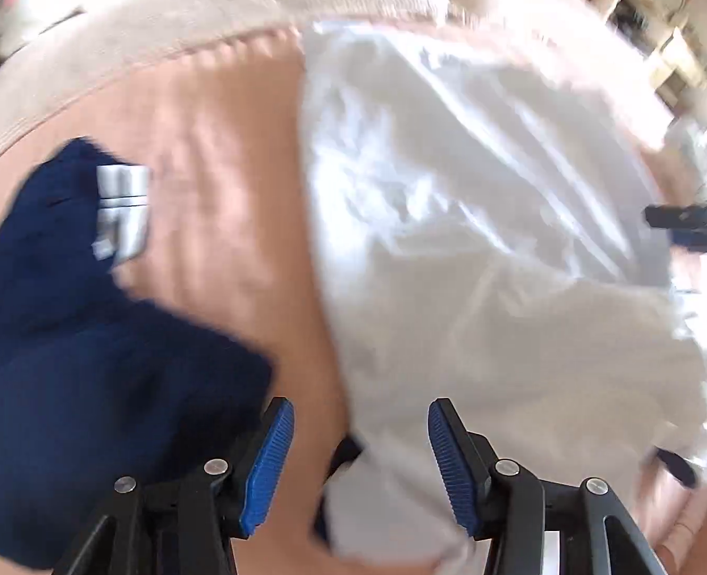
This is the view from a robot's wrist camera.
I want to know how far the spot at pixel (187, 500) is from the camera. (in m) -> Approx. 0.055 m.
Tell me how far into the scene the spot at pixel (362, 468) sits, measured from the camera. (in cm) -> Approx. 15.6 cm.
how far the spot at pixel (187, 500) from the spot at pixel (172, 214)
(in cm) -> Approx. 16.9 cm.
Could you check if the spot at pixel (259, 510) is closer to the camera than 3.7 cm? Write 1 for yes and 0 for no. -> 0
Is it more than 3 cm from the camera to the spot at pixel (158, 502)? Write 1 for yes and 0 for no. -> 1
